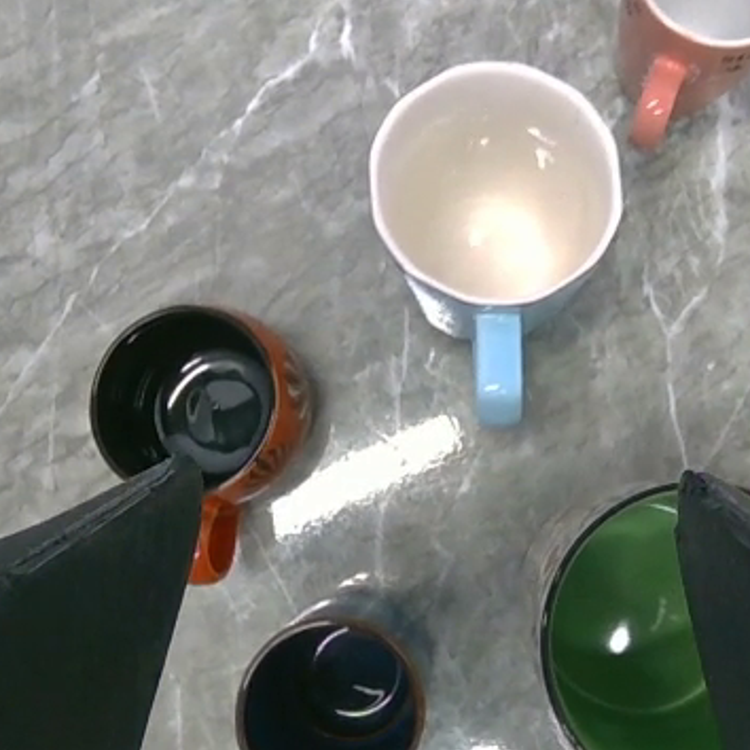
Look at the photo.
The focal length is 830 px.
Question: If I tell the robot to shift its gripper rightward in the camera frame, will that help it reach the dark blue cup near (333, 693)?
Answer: No

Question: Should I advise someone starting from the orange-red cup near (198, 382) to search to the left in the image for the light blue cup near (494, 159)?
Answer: No

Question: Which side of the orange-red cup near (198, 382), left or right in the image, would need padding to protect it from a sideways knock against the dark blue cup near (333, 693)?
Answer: Right

